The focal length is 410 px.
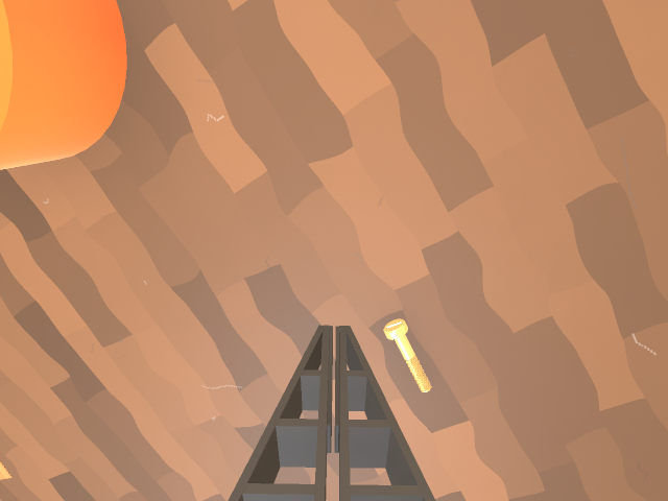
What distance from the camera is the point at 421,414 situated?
0.610ft

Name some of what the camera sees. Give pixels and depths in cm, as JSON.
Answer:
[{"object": "bolt", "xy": [413, 363], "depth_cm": 17.0}]

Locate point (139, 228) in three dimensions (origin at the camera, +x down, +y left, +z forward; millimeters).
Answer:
(-10, 84, 179)

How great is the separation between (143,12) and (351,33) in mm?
75

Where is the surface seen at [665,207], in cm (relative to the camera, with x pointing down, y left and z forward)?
(-1.5, -11.1, 13.9)

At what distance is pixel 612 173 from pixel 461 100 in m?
0.056

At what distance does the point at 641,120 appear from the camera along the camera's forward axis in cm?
13.2

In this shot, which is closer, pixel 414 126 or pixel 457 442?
pixel 414 126

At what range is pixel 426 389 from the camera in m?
0.173

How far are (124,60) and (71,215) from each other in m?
0.073

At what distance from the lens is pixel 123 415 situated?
0.221 metres

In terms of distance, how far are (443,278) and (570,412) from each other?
0.080 metres

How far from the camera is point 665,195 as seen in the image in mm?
138

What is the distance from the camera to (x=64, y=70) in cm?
12.9

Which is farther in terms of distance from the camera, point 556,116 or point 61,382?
point 61,382

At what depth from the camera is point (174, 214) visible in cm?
17.3

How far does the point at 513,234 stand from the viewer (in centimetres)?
15.1

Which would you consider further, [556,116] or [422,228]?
[422,228]
